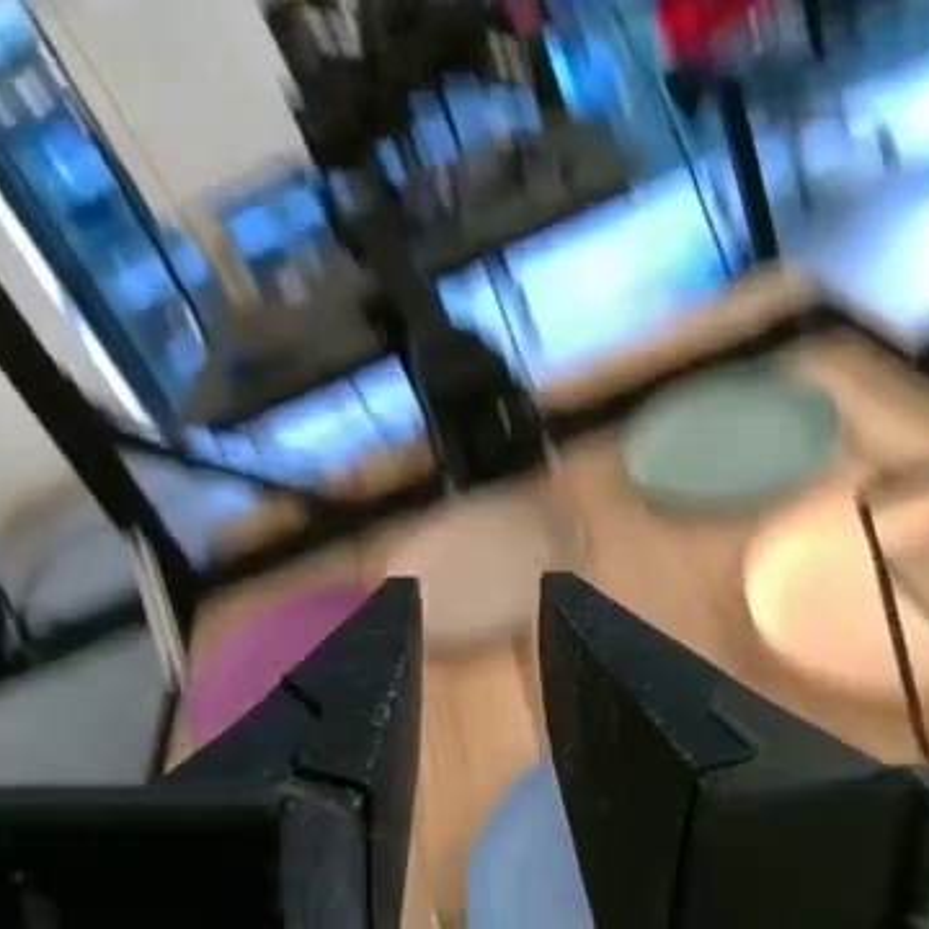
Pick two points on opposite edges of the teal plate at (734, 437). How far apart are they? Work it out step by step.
Real span ≈ 18.4 cm
Opposite edges: (625, 439), (839, 439)
Apparent span = 839 - 625 = 214 px
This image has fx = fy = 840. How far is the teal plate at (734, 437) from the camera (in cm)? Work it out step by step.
Distance from the camera = focal length * real span / apparent span = 840 * 18.4 / 214 = 72.2 cm
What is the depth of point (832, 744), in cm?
6.3
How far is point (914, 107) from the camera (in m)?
2.905
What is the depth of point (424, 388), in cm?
81.1
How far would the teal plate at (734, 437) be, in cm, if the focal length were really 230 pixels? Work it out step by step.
Distance from the camera = focal length * real span / apparent span = 230 * 18.4 / 214 = 19.8 cm
